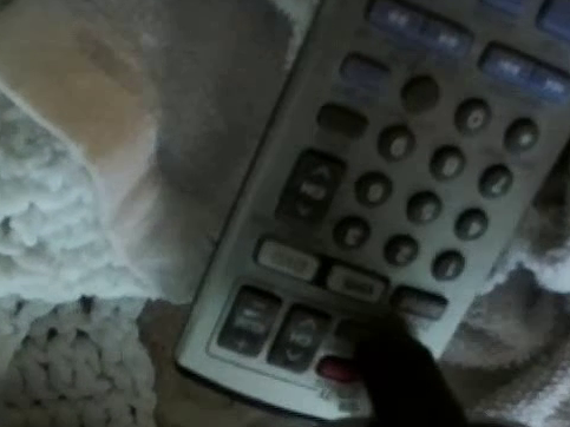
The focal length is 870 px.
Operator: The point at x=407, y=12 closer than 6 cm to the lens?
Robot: No.
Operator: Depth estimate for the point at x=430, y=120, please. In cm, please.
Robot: 14.8
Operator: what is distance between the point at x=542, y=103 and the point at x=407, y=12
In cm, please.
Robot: 2.8
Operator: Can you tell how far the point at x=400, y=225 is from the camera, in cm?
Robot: 15.4
